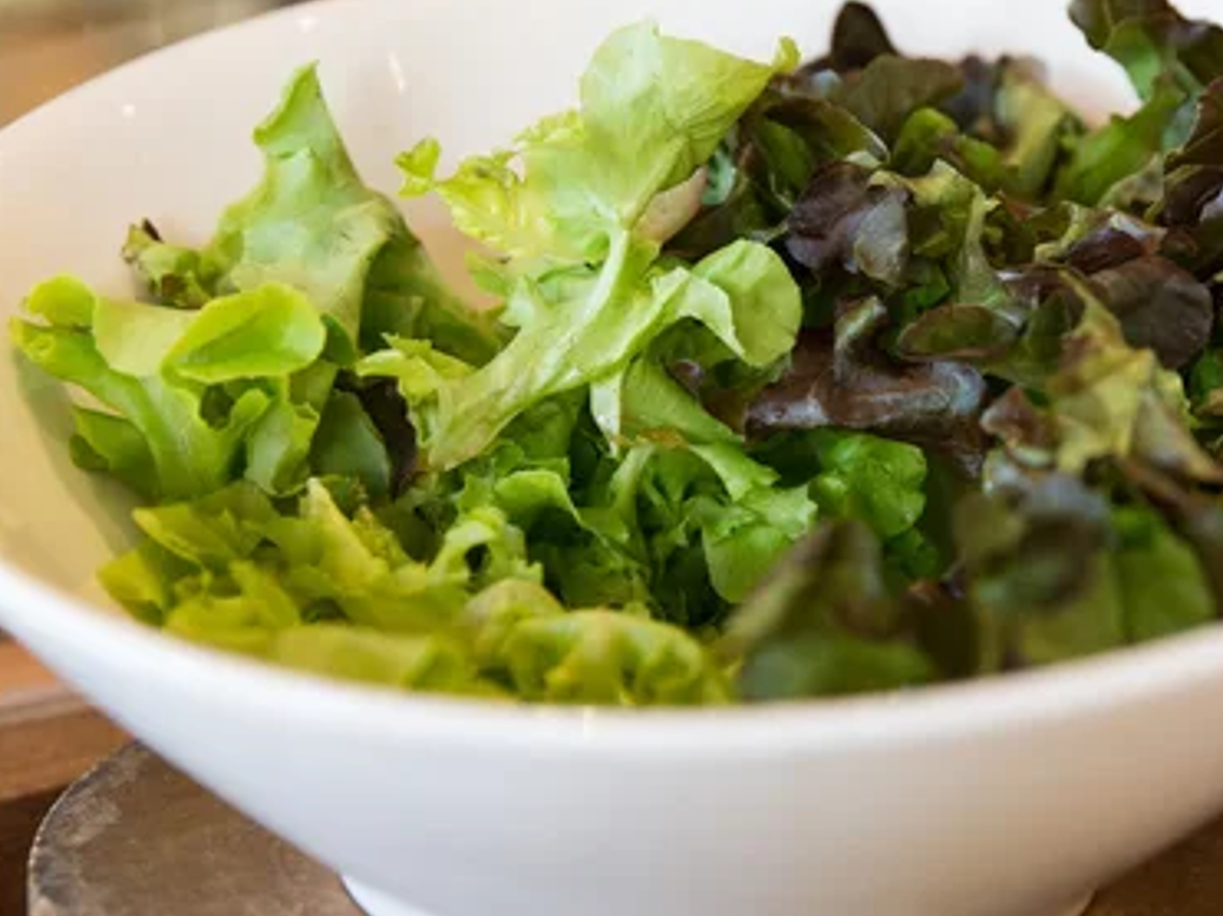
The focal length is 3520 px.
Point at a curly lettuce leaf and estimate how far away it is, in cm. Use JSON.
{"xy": [591, 337], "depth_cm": 64.0}
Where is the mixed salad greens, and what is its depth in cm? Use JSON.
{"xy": [792, 380], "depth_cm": 63.4}
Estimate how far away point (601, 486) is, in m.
0.646
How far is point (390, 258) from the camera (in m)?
0.685
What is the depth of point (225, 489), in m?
0.642
